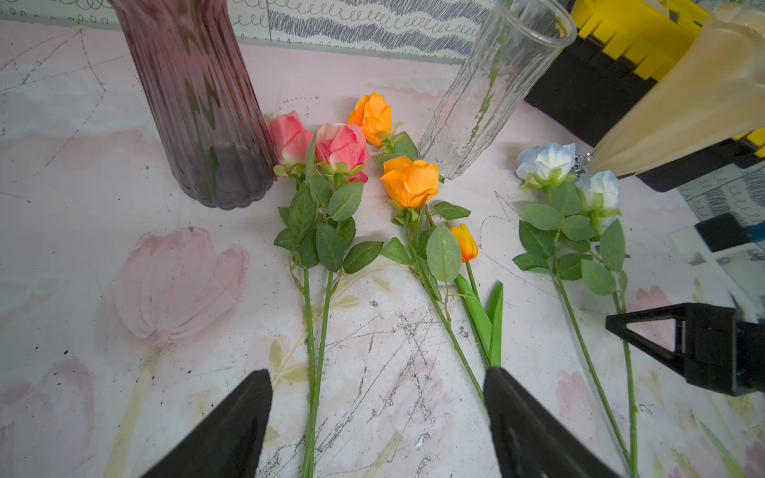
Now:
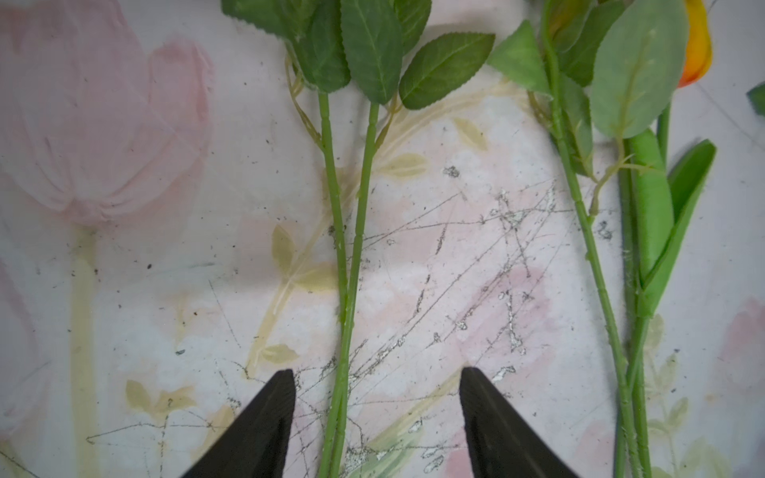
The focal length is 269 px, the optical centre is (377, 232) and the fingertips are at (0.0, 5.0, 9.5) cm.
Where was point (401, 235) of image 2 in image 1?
[347, 341]
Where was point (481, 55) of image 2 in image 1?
[378, 250]
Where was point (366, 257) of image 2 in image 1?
[327, 357]
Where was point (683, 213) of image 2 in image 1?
[495, 318]
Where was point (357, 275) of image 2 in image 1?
[321, 369]
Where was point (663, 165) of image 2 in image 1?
[474, 293]
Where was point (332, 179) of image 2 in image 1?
[308, 310]
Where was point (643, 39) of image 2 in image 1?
[441, 243]
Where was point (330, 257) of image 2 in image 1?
[305, 358]
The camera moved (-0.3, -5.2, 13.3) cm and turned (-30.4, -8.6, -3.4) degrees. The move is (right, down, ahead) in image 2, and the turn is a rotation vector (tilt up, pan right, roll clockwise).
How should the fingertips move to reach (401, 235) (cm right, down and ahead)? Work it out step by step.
In image 1: (347, 341)
Lens distortion: small, but non-square pixels can throw off triangulation
Depth ≈ 16.1 cm
Right of the camera = (x - centre x) * depth / focal length = (401 - 377) * 16.1 / 269 = 1.4 cm
Down from the camera = (y - centre y) * depth / focal length = (235 - 232) * 16.1 / 269 = 0.2 cm
Offset = (right, down, depth) - fingertips = (1.4, 0.2, 16.1) - (0.0, 5.0, 9.5) = (1.4, -4.8, 6.6) cm
Between the fingers? no
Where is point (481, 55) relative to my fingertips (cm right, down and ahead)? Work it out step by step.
In image 1: (378, 250)
Lens distortion: small
Without the rotation = (378, 250) rotated by (30.4, 8.6, 3.4) degrees = (426, 98)
Parallax in x = 426 - 481 = -55 px
Pixels from centre = 426 - 377 = 49 px
Depth = (focal length * move right - pixels from centre * move ahead) / parallax = (269 * (-0.3) - 49 * 13.3) / (-55) = (-80.7 - 651.7) / (-55) = -732.4 / (-55) = 13.3 cm
Right of the camera ≈ 5.2 cm
Down from the camera ≈ -8.2 cm
Offset = (right, down, depth) - fingertips = (5.2, -8.2, 13.3) - (0.0, 5.0, 9.5) = (5.2, -13.2, 3.8) cm
Between the fingers? no
